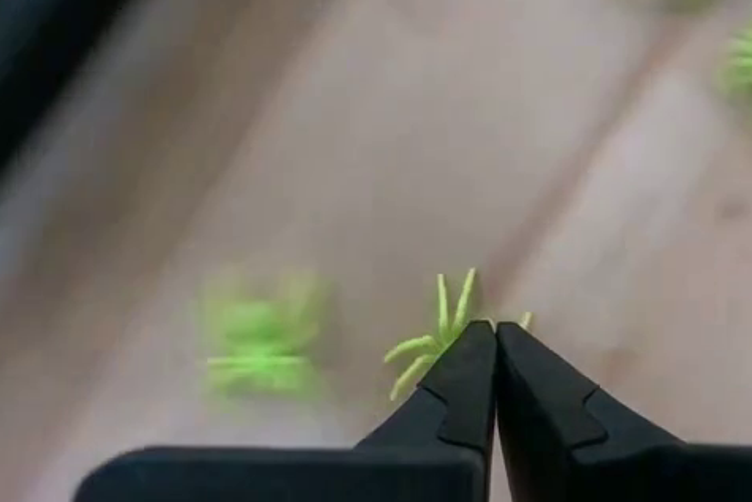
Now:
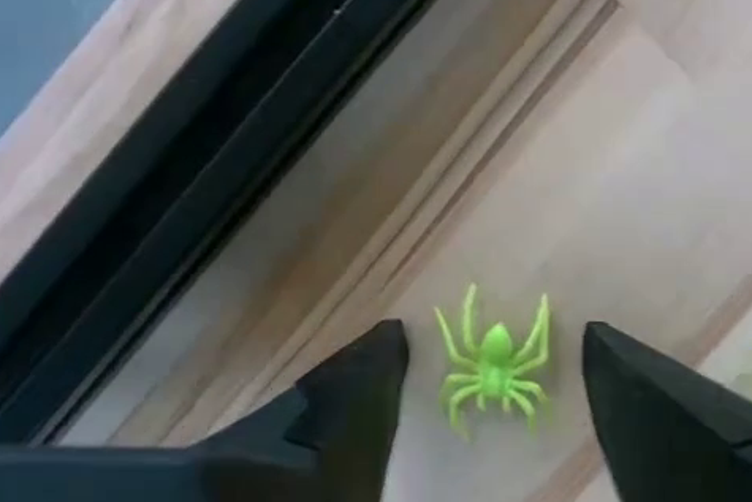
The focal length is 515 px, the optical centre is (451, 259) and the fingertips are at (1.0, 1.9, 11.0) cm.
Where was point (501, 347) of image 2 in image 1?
[264, 325]
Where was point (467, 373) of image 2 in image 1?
[231, 355]
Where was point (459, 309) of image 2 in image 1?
[220, 293]
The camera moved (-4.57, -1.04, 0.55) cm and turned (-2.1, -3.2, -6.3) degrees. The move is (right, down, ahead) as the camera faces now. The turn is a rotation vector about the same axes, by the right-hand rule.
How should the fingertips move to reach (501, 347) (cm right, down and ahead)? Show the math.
In image 1: (264, 325)
Lens distortion: small
Without the rotation = (264, 325) rotated by (2.1, 3.2, 6.3) degrees = (292, 286)
Disparity in x = 292 - 501 = -209 px
Pixels from centre = 292 - 451 = -159 px
Depth = (focal length * move right - pixels from centre * move ahead) / disparity = (515 * (-4.57) - (-159) * 0.55) / (-209) = (-2353.55 - (-87.45)) / (-209) = -2266.1 / (-209) = 10.8 cm
Right of the camera = (x - centre x) * depth / focal length = (501 - 451) * 10.8 / 515 = 1.0 cm
Down from the camera = (y - centre y) * depth / focal length = (347 - 259) * 10.8 / 515 = 1.8 cm
From the fingertips = (right, down, depth) - fingertips = (1.0, 1.8, 10.8) - (1.0, 1.9, 11.0) = (0.0, -0.1, -0.2) cm
Between the fingers? yes
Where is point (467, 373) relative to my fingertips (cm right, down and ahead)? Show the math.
In image 1: (231, 355)
Lens distortion: small
Without the rotation = (231, 355) rotated by (2.1, 3.2, 6.3) degrees = (257, 311)
Disparity in x = 257 - 467 = -210 px
Pixels from centre = 257 - 451 = -194 px
Depth = (focal length * move right - pixels from centre * move ahead) / disparity = (515 * (-4.57) - (-194) * 0.55) / (-210) = (-2353.55 - (-106.7)) / (-210) = -2246.85 / (-210) = 10.7 cm
Right of the camera = (x - centre x) * depth / focal length = (467 - 451) * 10.7 / 515 = 0.3 cm
Down from the camera = (y - centre y) * depth / focal length = (373 - 259) * 10.7 / 515 = 2.4 cm
From the fingertips = (right, down, depth) - fingertips = (0.3, 2.4, 10.7) - (1.0, 1.9, 11.0) = (-0.7, 0.5, -0.3) cm
Between the fingers? yes
